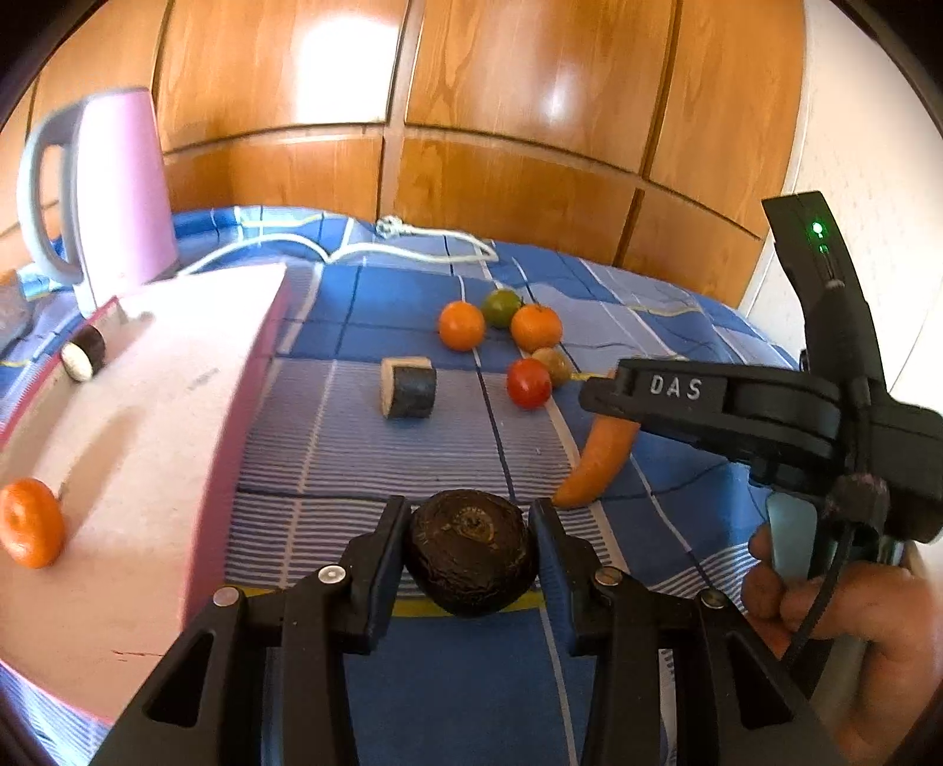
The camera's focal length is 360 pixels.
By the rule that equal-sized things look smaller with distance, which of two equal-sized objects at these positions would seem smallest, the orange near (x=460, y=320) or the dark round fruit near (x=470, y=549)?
the orange

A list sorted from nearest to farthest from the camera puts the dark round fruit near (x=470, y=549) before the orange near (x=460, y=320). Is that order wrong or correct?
correct

